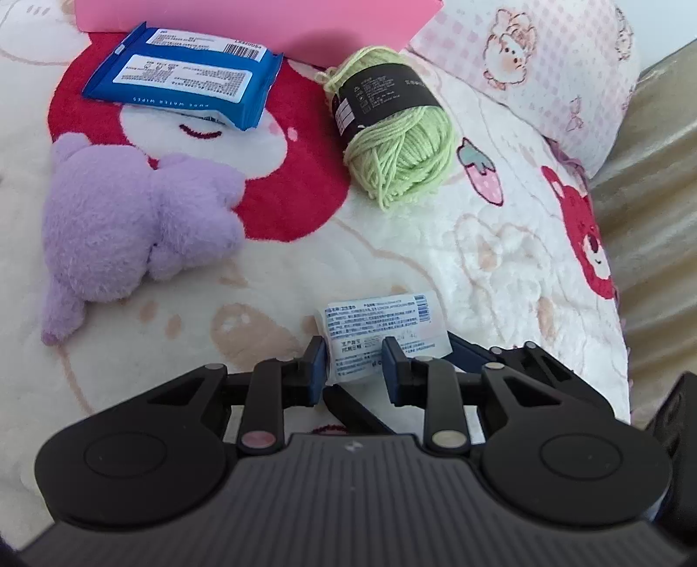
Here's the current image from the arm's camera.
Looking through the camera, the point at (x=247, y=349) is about 6 inches away.
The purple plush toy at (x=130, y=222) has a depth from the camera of 4 inches.
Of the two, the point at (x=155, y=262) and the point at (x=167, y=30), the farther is the point at (x=167, y=30).
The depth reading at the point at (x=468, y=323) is 9 inches.
